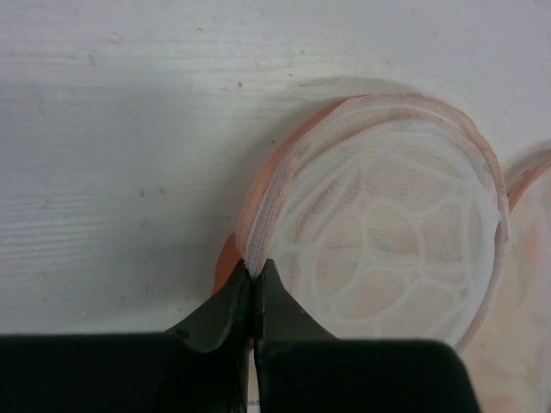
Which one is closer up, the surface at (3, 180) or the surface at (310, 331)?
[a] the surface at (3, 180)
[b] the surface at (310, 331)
[b] the surface at (310, 331)
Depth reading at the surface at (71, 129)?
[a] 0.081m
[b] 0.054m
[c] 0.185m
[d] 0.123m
[d] 0.123m
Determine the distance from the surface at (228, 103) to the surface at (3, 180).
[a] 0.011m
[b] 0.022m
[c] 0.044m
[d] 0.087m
[d] 0.087m
